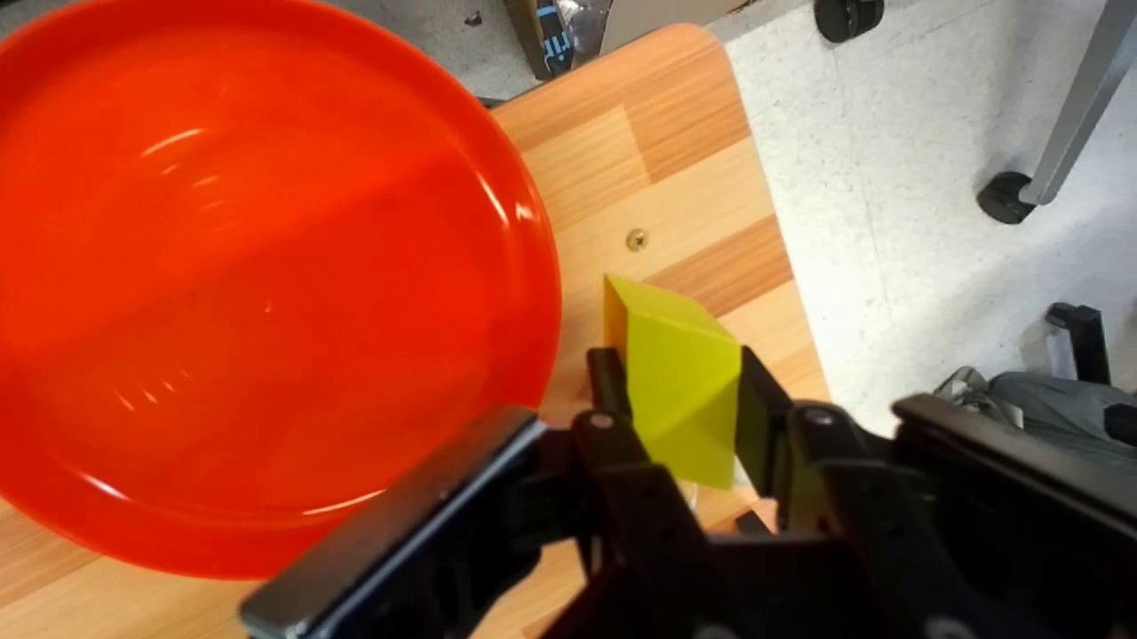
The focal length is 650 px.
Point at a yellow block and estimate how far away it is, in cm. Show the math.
Pixel: (680, 353)
Edge pixels: (627, 382), (737, 382)
Span in pixels = 737 − 627 = 110 px
True span ≈ 2.7 cm
Depth = focal length × true span / span in pixels = 650 × 2.7 / 110 = 16.0 cm
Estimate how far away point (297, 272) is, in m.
0.216
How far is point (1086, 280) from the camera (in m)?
1.070
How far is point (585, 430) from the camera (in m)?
0.123
